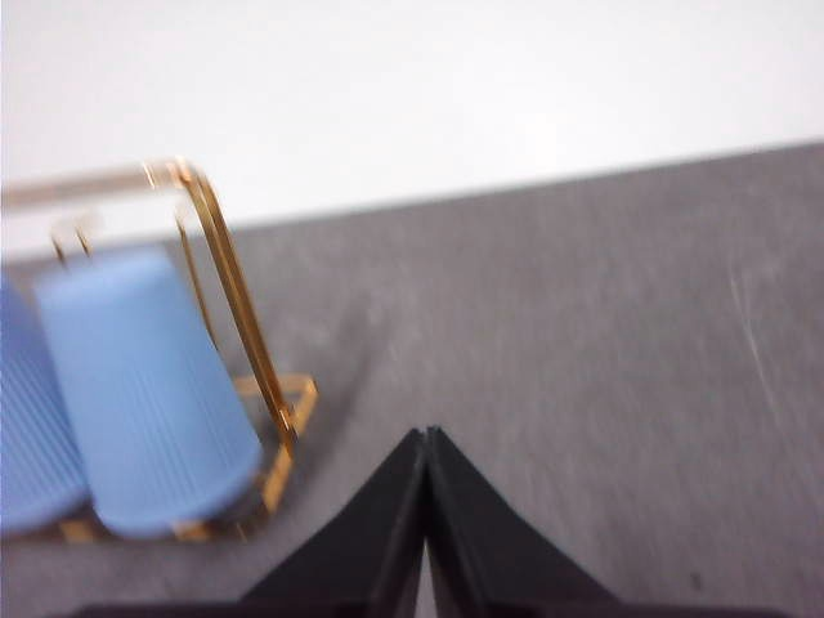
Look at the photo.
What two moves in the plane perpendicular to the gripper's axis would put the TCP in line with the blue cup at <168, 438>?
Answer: left: 0.114 m, then down: 0.077 m
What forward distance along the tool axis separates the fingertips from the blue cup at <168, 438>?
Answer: 0.117 m
